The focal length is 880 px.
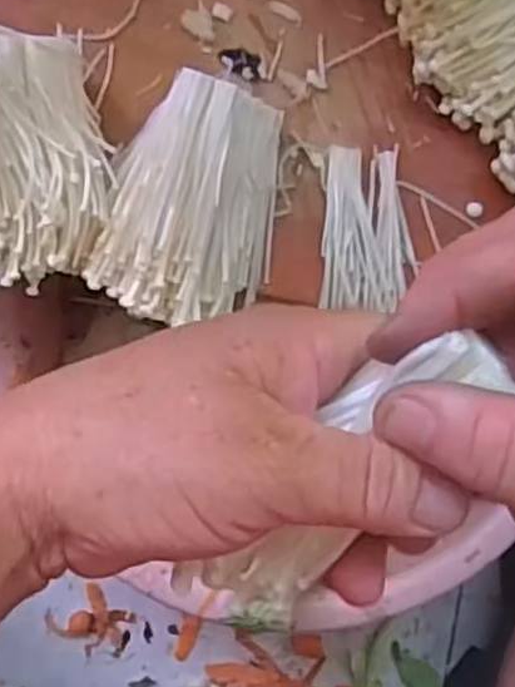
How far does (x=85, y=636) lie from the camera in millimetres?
710

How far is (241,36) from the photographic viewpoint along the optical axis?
1.482 ft

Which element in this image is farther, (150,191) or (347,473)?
(150,191)

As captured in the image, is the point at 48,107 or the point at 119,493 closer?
the point at 119,493

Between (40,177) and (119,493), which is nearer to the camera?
(119,493)

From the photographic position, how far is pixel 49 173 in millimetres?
396

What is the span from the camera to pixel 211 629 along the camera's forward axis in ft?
2.35

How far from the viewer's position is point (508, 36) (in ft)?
1.36

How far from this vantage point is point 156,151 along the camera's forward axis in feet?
1.31

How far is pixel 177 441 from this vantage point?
0.20 m

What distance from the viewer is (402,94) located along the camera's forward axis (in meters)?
0.45

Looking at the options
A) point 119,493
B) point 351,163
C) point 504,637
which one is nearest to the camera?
point 119,493

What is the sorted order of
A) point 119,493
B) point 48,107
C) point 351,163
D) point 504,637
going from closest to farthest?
point 119,493 < point 48,107 < point 351,163 < point 504,637

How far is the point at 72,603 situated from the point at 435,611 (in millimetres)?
304

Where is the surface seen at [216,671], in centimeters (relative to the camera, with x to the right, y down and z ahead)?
(-3.4, 27.1, 71.3)

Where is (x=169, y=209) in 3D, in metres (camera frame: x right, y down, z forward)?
(-0.039, -0.060, 0.402)

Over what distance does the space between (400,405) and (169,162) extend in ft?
0.73

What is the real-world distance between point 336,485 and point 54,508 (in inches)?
2.62

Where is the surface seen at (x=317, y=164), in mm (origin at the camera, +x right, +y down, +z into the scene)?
(31, -91, 452)

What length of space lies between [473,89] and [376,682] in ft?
1.65

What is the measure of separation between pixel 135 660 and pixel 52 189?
17.86 inches

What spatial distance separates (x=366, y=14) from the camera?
1.489ft

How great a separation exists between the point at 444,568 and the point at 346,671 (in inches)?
8.72
